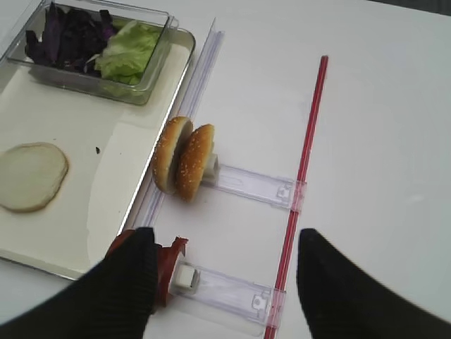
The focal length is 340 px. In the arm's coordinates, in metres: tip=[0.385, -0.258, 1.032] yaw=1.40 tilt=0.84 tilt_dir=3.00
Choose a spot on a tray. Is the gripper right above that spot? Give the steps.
Tray: at (60, 239)
Where the gripper would land: (231, 305)
Offset right in the picture: about -0.197 m
Offset up in the picture: about 0.069 m
Picture right, in the arm's axes = (cos(yaw), sin(yaw)) = (cos(1.40), sin(1.40)) = (0.170, 0.985)
Picture up, in the arm's axes = (-sin(yaw), cos(yaw)) = (-0.985, 0.170)
Move = offset right * picture right + offset up * picture up = -0.197 * (0.170, 0.985) + 0.069 * (-0.985, 0.170) = (-0.101, -0.182) m
Goal = tip + move = (0.385, -0.258) + (-0.101, -0.182) = (0.284, -0.440) m
Length of the move = sqrt((-0.101)^2 + (-0.182)^2) = 0.208 m
Lined up (within 0.02 m)? 0.208 >= 0.02, so no
